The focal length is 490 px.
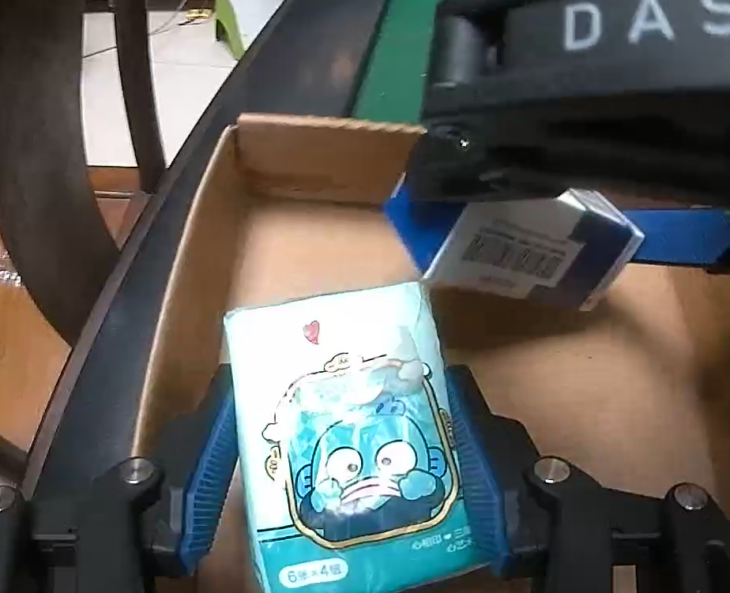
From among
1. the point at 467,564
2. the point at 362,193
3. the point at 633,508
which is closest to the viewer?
the point at 633,508

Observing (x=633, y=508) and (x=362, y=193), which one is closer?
(x=633, y=508)

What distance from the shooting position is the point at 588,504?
0.067m

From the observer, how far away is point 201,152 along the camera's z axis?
201 mm

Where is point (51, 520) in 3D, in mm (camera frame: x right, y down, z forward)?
(-53, 40, 64)

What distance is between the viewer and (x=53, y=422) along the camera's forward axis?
0.133 m

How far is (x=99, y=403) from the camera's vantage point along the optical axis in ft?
0.455

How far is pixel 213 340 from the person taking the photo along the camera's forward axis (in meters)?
0.140

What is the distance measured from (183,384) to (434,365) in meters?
0.064

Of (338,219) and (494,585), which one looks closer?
(494,585)

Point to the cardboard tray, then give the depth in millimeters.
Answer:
(314,160), 164 millimeters

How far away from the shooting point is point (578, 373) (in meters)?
0.161

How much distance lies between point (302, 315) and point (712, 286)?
0.165m

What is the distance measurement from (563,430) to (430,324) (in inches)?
2.89

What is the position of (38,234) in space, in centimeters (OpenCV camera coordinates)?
(-21.8, -3.7, 27.0)

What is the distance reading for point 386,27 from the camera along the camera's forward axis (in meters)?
0.283

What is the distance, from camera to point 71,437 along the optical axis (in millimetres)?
131

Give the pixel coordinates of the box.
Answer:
(536, 255)

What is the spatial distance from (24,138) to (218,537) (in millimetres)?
243
